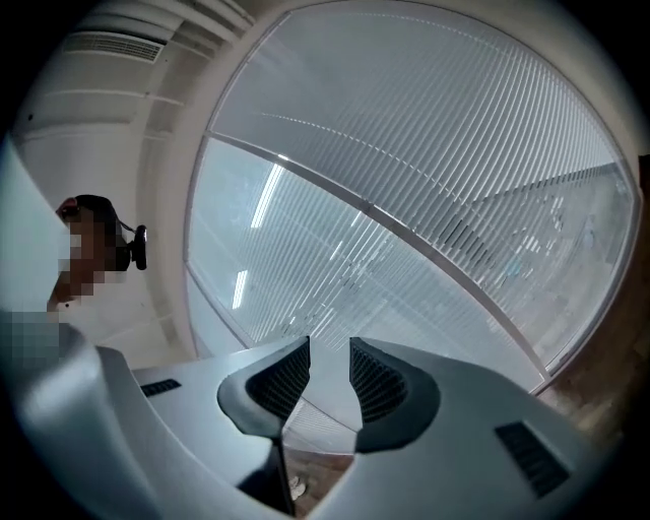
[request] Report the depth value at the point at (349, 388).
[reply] Close to 22.9in.
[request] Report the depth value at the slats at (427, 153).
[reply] Close to 12.2in.
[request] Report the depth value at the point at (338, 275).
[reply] Close to 19.6in.
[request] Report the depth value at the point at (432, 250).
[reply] Close to 14.1in.
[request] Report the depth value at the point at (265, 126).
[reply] Close to 19.4in.
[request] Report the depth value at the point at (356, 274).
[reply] Close to 18.5in.
